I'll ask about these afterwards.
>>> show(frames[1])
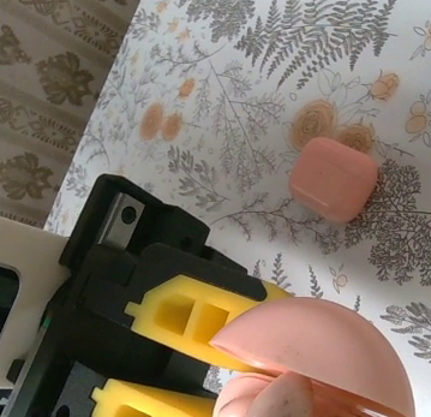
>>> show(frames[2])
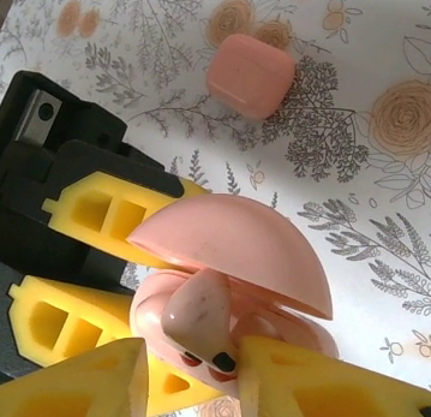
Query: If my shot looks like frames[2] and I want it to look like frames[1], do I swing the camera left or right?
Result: left
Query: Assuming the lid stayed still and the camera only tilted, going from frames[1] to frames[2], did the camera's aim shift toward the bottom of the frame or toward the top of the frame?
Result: toward the bottom of the frame
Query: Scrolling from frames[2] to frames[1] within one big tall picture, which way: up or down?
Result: up
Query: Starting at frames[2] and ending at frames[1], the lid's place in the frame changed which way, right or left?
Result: right
